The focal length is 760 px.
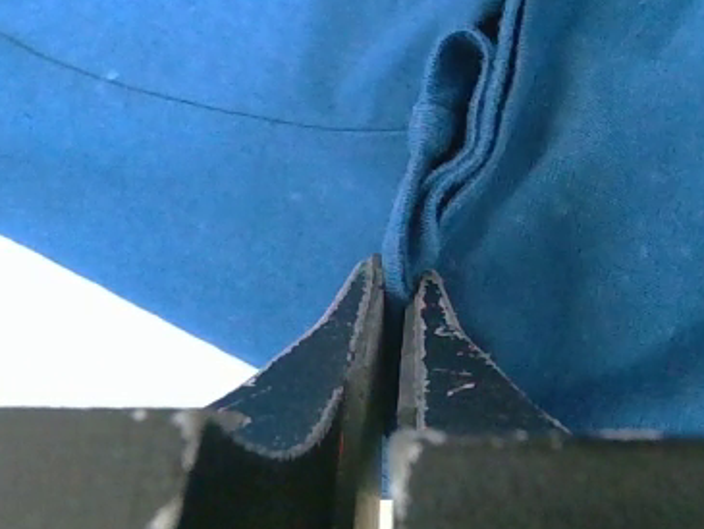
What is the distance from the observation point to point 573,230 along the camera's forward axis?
17.2cm

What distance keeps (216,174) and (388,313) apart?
110 millimetres

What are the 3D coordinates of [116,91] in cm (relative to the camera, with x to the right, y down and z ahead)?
(-7.0, -5.2, 22.9)

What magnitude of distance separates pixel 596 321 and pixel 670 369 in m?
0.020

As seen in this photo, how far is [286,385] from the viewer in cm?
9.0

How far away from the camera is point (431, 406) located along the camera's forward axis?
83 mm

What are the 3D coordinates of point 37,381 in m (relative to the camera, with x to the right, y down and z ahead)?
(-0.095, 0.035, 0.244)

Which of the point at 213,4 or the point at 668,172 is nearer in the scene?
the point at 668,172

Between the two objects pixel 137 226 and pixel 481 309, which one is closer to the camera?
pixel 481 309

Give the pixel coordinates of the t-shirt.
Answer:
[456,145]

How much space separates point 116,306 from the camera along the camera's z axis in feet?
0.770

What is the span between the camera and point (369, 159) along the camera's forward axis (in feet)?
0.649

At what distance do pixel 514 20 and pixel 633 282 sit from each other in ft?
0.217

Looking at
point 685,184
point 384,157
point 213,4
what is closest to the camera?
point 685,184

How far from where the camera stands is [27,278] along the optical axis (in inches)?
9.61

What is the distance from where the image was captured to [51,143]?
0.234 metres

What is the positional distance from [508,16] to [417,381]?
0.105 m

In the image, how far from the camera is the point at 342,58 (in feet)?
0.664
